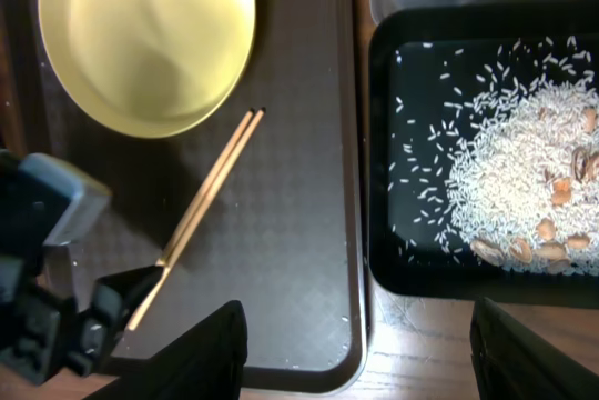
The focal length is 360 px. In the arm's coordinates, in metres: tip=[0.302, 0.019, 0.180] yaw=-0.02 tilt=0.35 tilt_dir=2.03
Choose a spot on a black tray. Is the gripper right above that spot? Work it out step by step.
Black tray: at (477, 28)
Where the gripper would land: (393, 215)
Offset right in the picture ≈ 0.054 m
Offset up in the picture ≈ 0.132 m
Picture right, in the arm's axes = (cos(yaw), sin(yaw)) = (cos(-0.02), sin(-0.02)) = (1.000, -0.020)
Picture up, in the arm's axes = (-sin(yaw), cos(yaw)) = (0.020, 1.000)
Move = offset right × picture right + offset up × picture up = 0.054 × (1.000, -0.020) + 0.132 × (0.020, 1.000) = (0.057, 0.131) m
New position = tip + move = (0.302, 0.019) + (0.057, 0.131) = (0.359, 0.150) m
Distance to move = √(0.057² + 0.131²) = 0.143 m
Lined up (within 0.02 m)? 0.143 ≥ 0.02, so no
